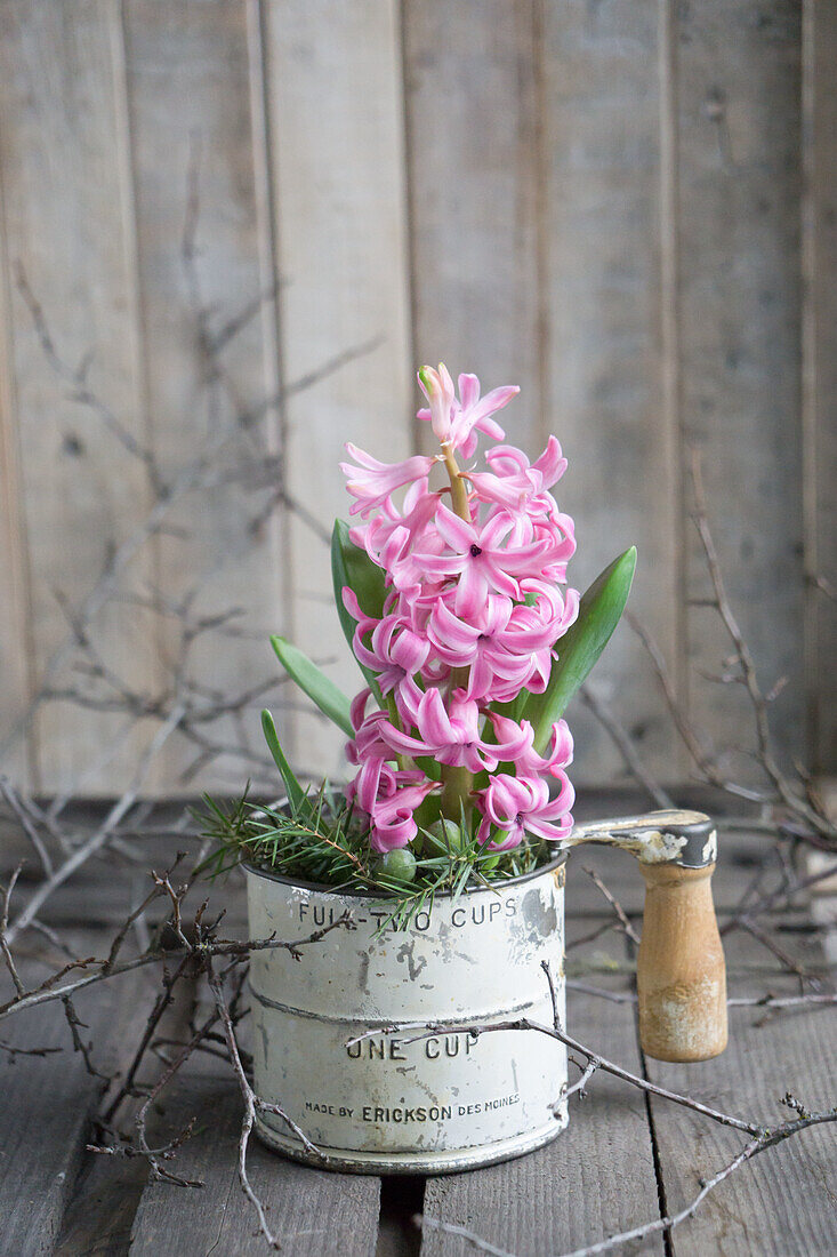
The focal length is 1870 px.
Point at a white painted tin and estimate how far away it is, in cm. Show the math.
Position in the image: (412, 997)
Opposite edges: (254, 1032), (563, 1015)
Size in the image = sqrt((563 - 254)^2 + (1032 - 1015)^2) = 309 px
Actual size ≈ 9.4 cm
Depth = focal length * actual size / size in the image = 1870 * 9.4 / 309 = 56.9 cm
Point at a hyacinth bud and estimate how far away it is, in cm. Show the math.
Position in the image: (439, 399)
Opposite edges: (439, 363), (444, 440)
Size in the image = sqrt((444 - 439)^2 + (440 - 363)^2) = 77 px
Actual size ≈ 2.3 cm
Depth = focal length * actual size / size in the image = 1870 * 2.3 / 77 = 55.9 cm
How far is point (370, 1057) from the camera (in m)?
0.56
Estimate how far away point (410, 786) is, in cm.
56.9
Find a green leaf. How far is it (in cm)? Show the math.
Position in the image: (581, 646)
Opposite edges: (536, 750), (634, 545)
Size in the image = sqrt((634 - 536)^2 + (750 - 545)^2) = 227 px
Actual size ≈ 7.0 cm
Depth = focal length * actual size / size in the image = 1870 * 7.0 / 227 = 57.7 cm
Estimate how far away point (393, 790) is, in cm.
56.8
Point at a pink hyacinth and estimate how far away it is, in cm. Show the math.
Position in the image: (459, 630)
Opposite edges: (459, 818), (463, 377)
Size in the image = sqrt((463 - 459)^2 + (818 - 377)^2) = 441 px
Actual size ≈ 13.1 cm
Depth = focal length * actual size / size in the image = 1870 * 13.1 / 441 = 55.5 cm
